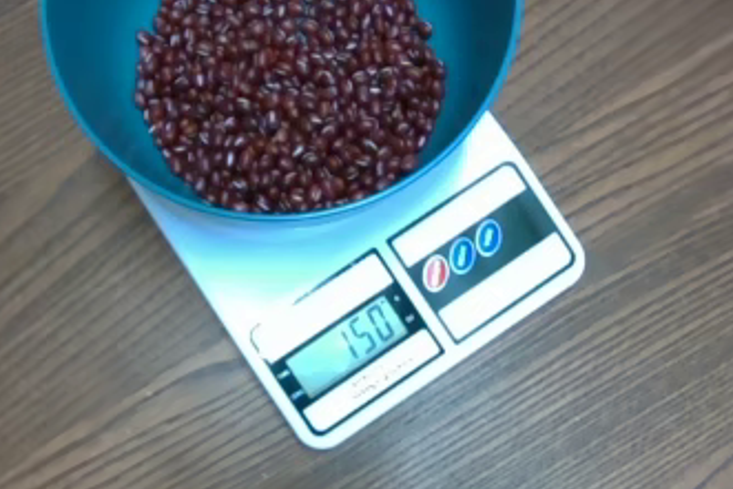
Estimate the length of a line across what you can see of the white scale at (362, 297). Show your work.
Physical span: about 15.1 cm
Opposite edges: (223, 322), (507, 137)
Apparent span = sqrt((507 - 223)^2 + (322 - 137)^2) = 339 px
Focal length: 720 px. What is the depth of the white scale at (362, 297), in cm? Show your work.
Depth = focal length * physical span / apparent span = 720 * 15.1 / 339 = 32.1 cm
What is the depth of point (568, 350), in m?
0.331
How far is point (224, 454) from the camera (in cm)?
32.6
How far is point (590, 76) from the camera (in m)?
0.350
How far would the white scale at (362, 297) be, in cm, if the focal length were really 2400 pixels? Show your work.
Depth = focal length * physical span / apparent span = 2400 * 15.1 / 339 = 106.9 cm
